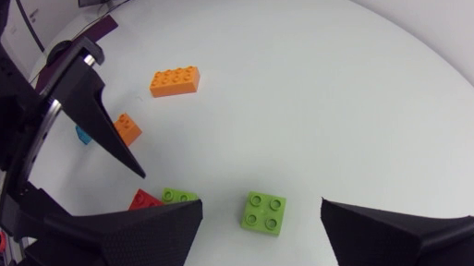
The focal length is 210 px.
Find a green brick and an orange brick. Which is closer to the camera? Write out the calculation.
Green brick: at (265, 206), depth ≈ 16.5 cm
Orange brick: at (173, 82), depth ≈ 23.8 cm
Depths: 16.5 < 23.8
Answer: green brick
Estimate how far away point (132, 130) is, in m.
0.21
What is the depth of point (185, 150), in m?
0.21
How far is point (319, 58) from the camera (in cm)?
28.5
